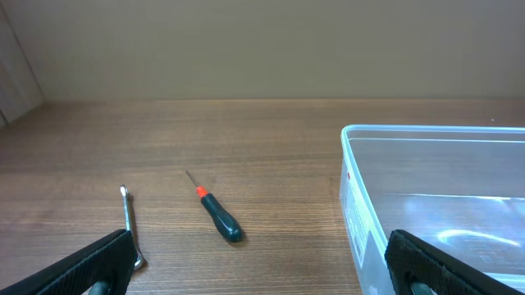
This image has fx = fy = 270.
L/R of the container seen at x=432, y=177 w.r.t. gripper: right
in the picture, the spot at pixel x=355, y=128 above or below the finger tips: above
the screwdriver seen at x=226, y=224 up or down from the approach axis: down
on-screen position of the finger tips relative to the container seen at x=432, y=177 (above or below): below
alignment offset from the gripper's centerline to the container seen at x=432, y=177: right 21.2 cm and down 10.6 cm
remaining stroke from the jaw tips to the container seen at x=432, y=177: 21.0 cm
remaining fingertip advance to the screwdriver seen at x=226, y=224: 15.7 cm
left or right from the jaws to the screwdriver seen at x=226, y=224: left
